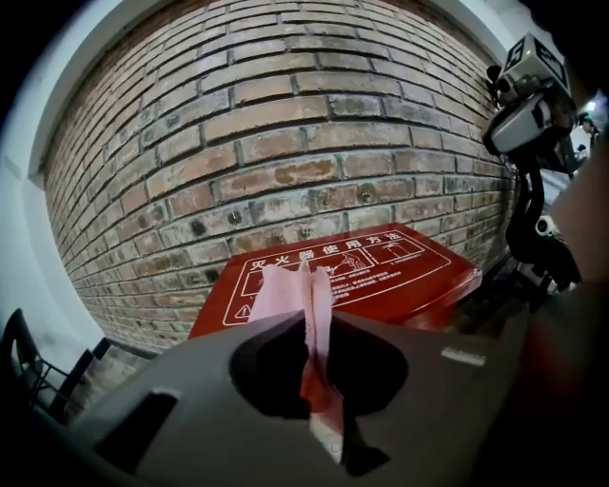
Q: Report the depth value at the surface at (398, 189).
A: 28.3 cm
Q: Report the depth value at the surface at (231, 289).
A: 17.6 cm
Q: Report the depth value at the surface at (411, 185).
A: 28.3 cm
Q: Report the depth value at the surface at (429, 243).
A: 18.9 cm
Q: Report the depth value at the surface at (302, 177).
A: 25.6 cm
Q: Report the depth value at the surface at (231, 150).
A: 22.2 cm
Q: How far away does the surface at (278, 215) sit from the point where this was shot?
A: 27.6 cm
